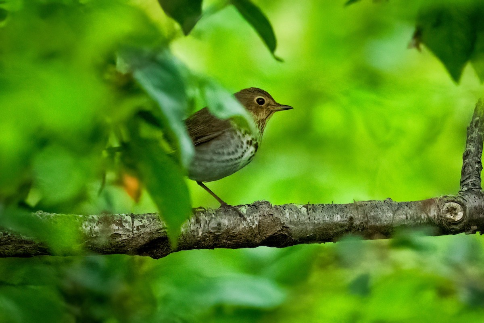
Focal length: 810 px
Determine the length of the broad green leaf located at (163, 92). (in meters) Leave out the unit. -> 0.08
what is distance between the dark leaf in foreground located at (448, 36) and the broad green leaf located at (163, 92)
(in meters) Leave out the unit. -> 0.29
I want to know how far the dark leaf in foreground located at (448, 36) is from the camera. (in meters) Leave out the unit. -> 0.70
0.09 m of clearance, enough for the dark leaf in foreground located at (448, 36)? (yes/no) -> yes
